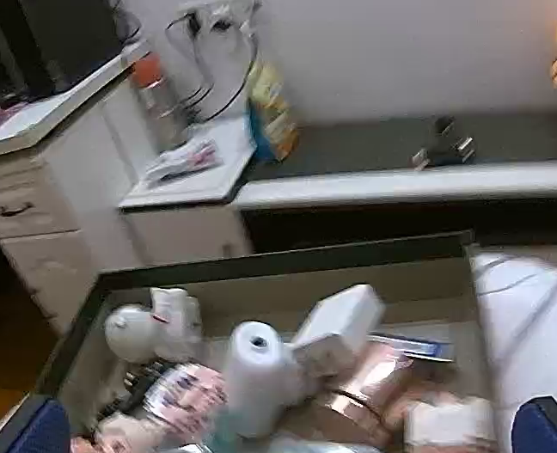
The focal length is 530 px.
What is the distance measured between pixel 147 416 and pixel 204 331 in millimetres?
88

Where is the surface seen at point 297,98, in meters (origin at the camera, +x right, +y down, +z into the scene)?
(0.050, -0.340, 1.379)

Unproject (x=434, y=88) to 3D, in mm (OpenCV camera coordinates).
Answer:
(387, -346, 1255)

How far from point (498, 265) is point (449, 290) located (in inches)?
2.36

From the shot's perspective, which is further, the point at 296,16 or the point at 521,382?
the point at 296,16

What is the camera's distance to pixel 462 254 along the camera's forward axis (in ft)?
1.096

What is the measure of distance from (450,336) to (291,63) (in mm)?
1112

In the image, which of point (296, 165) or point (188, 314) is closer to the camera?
point (188, 314)

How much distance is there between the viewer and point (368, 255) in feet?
1.145

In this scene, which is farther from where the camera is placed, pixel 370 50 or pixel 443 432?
pixel 370 50

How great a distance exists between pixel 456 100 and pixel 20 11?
3.518 feet

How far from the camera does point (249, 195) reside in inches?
46.36

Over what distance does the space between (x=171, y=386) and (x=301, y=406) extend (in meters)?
0.087

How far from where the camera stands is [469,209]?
101.8 cm

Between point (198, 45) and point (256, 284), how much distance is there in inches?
44.05

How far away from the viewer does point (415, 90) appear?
1.272 m

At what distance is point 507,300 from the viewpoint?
340mm

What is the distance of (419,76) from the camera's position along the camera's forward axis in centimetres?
124.8

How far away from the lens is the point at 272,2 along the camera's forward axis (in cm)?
123.8

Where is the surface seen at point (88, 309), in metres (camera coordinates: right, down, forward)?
(-0.143, 0.061, 0.377)

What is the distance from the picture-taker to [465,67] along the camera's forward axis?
120.0cm

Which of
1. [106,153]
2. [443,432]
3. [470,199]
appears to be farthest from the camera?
[106,153]

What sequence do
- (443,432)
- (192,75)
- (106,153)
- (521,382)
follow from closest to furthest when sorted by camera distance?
1. (443,432)
2. (521,382)
3. (106,153)
4. (192,75)
